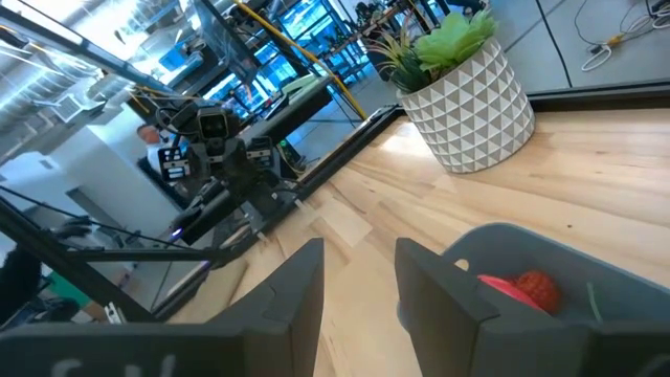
How far does the camera sit from the spot at pixel 374,156?
A: 44.5 centimetres
B: 68.8 centimetres
B
How far does the camera sit from the spot at pixel 260,214?
A: 38.4 centimetres
B: 77.1 centimetres
B
How far does the camera sit from the spot at pixel 556,182?
A: 32.0 centimetres
B: 15.4 centimetres
A
How far does the camera sit from the spot at pixel 581,128?
A: 35.6 centimetres
B: 16.6 centimetres
A
